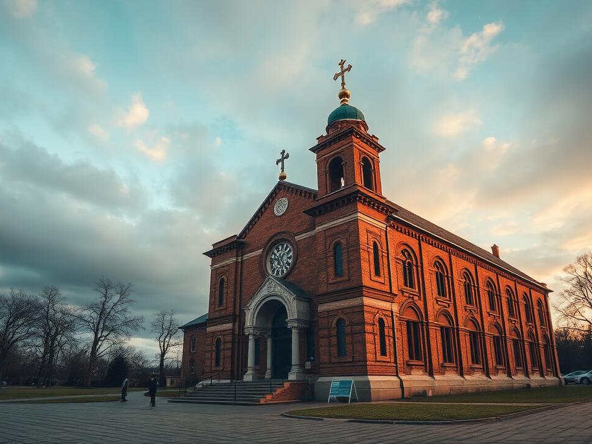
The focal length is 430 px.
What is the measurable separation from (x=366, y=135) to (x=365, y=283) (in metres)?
9.53

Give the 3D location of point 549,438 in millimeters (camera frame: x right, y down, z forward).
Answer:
(4541, 3878, 7775)

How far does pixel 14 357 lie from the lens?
61.9 metres

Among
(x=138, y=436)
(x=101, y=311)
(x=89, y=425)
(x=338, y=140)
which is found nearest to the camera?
(x=138, y=436)

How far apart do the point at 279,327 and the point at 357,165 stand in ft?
35.4

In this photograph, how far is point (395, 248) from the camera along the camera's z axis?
25830 mm

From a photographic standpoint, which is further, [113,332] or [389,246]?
[113,332]

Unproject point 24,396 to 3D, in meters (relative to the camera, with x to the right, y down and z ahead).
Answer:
(-16.94, 10.91, 26.94)

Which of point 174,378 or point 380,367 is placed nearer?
point 380,367

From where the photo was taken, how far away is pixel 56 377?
242 ft

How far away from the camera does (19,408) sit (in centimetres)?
1725

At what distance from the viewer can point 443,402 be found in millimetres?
17110

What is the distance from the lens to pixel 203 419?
501 inches

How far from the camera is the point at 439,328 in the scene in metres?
27.0

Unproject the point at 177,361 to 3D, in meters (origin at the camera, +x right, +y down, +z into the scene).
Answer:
(-21.24, 25.15, 77.88)

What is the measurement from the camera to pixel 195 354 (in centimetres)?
4507

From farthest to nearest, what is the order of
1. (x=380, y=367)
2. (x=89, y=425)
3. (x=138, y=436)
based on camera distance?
(x=380, y=367), (x=89, y=425), (x=138, y=436)

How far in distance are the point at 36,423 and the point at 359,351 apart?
45.6 ft

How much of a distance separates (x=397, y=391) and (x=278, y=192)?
14.6 m

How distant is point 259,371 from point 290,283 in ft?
19.2

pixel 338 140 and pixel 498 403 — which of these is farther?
pixel 338 140

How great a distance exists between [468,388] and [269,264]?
14736 mm

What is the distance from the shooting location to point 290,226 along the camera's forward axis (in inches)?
1096
